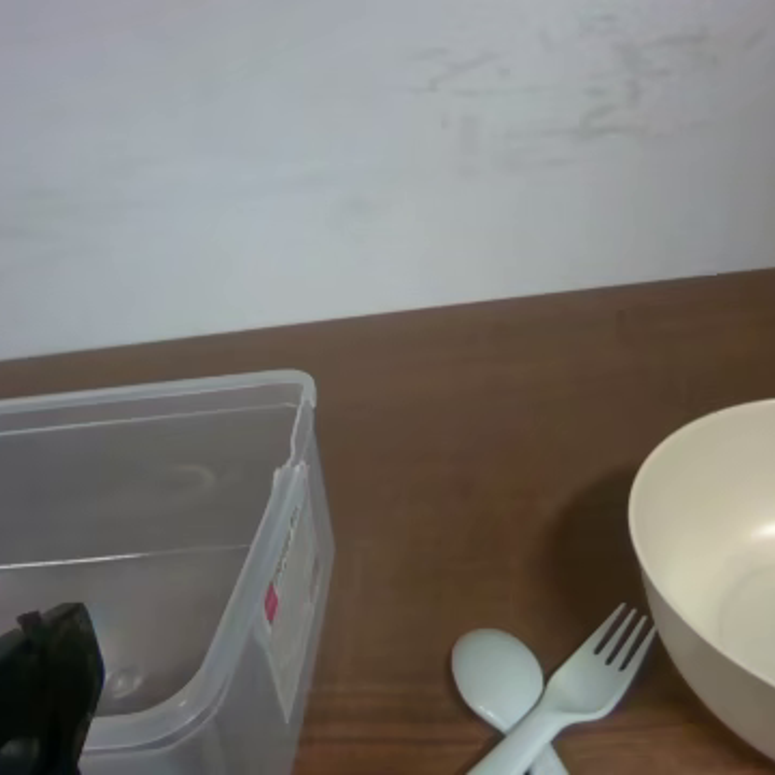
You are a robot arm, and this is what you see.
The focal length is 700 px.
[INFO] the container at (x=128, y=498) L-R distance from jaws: Left 162 mm
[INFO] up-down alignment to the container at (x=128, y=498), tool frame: Down 134 mm
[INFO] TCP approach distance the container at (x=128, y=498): 234 mm
